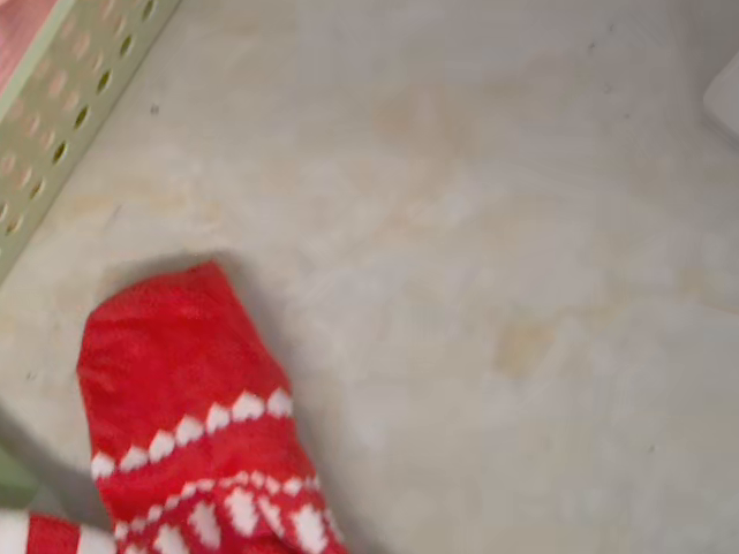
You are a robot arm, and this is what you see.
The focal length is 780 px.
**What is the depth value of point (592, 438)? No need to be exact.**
Approx. 0.28 metres.

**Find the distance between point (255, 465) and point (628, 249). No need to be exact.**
Approx. 0.13 metres.

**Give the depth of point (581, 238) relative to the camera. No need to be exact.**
Approx. 0.29 metres.

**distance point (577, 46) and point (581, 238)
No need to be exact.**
Approx. 0.06 metres.

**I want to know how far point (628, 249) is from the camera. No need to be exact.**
Approx. 0.29 metres.

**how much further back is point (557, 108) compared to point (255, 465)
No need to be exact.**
Approx. 0.04 metres.

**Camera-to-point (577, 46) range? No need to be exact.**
Approx. 0.30 metres.

